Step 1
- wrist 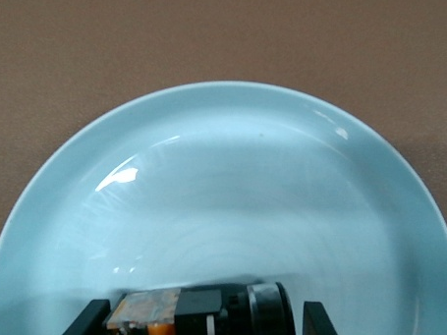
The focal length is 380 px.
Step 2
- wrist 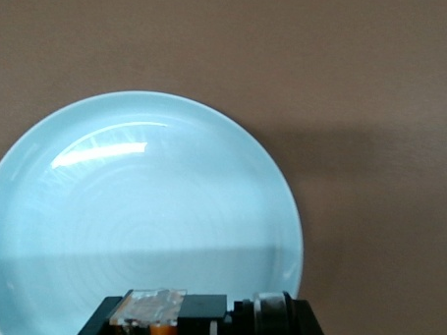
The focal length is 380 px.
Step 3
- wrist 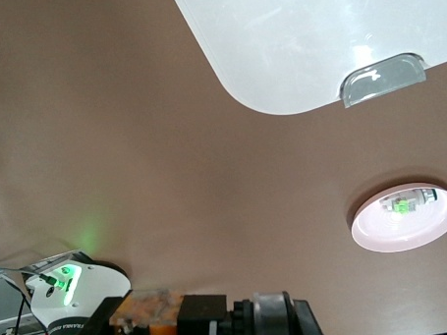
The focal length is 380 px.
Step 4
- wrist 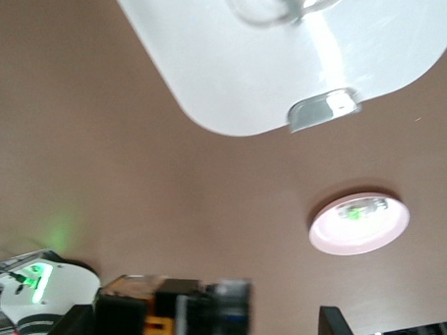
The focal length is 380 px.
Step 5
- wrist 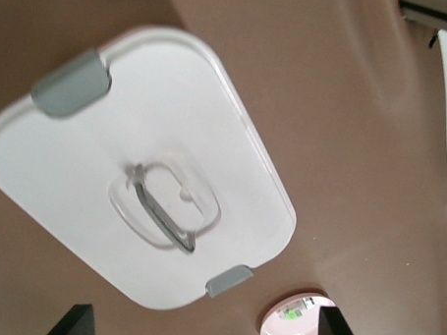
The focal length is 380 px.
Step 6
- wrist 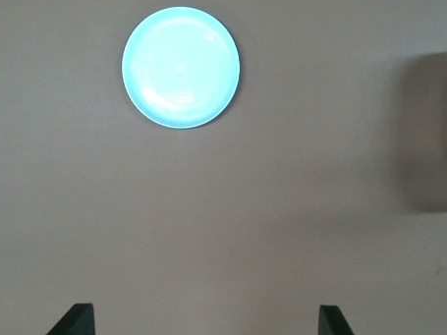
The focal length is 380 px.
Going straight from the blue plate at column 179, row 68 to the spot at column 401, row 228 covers 17.8 in.
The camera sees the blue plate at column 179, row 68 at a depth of 24.3 in.
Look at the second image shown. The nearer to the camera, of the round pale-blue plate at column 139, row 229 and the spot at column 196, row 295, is the spot at column 196, row 295.
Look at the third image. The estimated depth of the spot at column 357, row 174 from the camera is 23.4 in.
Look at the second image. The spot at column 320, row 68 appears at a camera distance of 9.2 in.
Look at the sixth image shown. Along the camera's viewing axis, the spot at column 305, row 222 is 25.1 in out.
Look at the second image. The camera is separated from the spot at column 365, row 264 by 9.5 in.
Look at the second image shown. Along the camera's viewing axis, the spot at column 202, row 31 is 9.0 in out.
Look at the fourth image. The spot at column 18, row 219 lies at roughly 26.9 in from the camera.
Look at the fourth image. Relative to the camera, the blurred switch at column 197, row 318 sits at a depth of 6.2 in.
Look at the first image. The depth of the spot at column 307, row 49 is 6.5 in.
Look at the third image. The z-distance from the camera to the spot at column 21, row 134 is 20.9 in.
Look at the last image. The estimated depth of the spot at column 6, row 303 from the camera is 26.7 in.
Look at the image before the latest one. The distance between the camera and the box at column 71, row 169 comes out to 14.2 in.
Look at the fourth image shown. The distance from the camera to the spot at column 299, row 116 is 13.6 in.
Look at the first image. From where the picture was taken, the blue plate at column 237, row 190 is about 6.3 in away.
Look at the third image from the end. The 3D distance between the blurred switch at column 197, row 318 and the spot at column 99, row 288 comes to 31.3 in.
